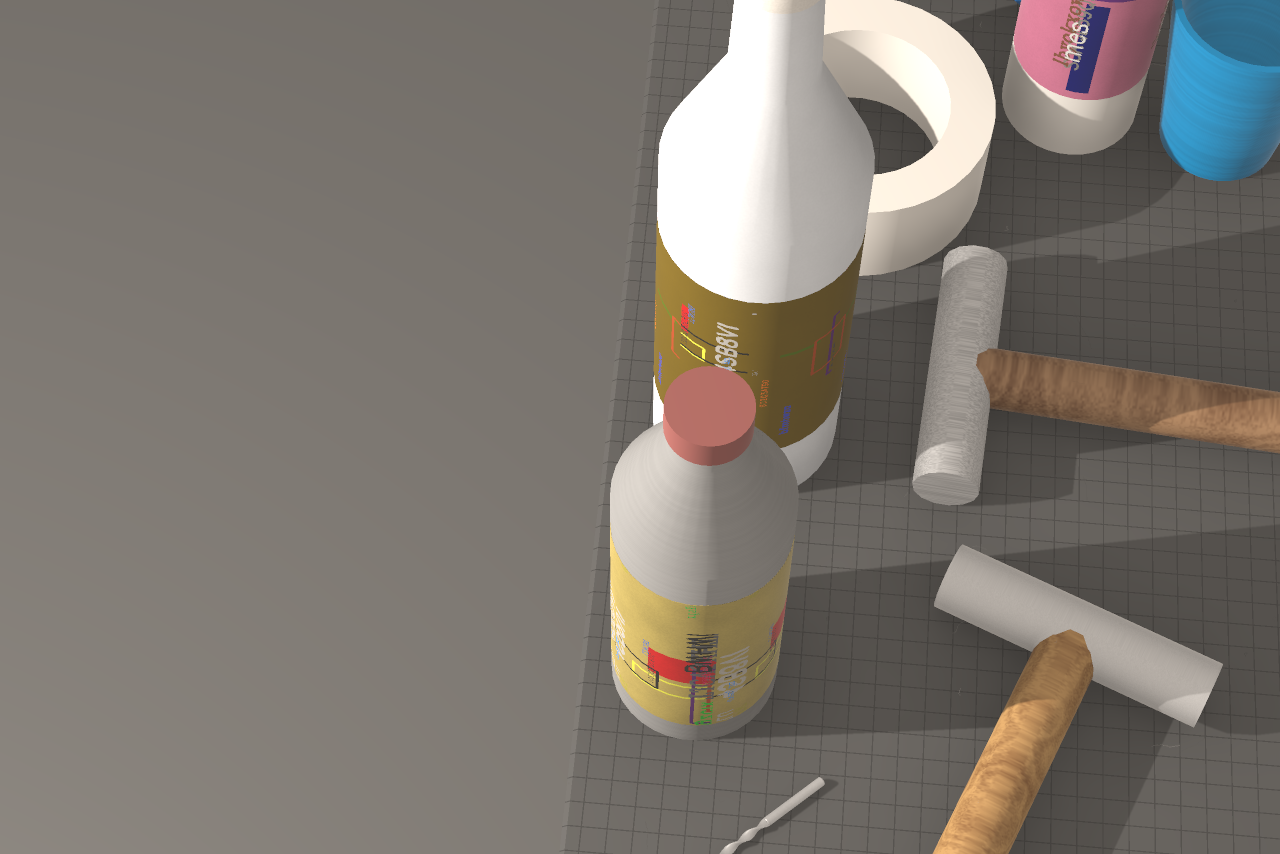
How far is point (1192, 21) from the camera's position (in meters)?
1.09

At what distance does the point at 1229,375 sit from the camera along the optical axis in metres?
1.06

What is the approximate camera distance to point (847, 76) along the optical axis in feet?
3.67

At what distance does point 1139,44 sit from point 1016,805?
328 mm

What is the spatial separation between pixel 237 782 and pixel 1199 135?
37.98 inches

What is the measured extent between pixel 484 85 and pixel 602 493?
111.9cm

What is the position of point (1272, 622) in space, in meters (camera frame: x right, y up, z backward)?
(0.251, -0.078, -1.006)

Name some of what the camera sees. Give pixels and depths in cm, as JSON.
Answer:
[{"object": "bottle", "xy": [700, 560], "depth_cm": 85.2}]

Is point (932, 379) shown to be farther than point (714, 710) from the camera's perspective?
Yes

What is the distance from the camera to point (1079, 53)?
1.06 metres

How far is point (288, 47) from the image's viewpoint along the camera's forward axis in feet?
6.96

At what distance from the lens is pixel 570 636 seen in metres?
1.86

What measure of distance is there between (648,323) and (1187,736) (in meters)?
0.28

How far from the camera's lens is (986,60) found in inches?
44.96

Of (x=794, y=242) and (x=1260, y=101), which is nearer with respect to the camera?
(x=794, y=242)

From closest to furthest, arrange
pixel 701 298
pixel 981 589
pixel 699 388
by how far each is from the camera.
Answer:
pixel 699 388
pixel 701 298
pixel 981 589

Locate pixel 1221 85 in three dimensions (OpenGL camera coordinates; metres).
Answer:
(0.240, 0.141, -1.043)

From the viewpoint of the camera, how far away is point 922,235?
1.07 metres
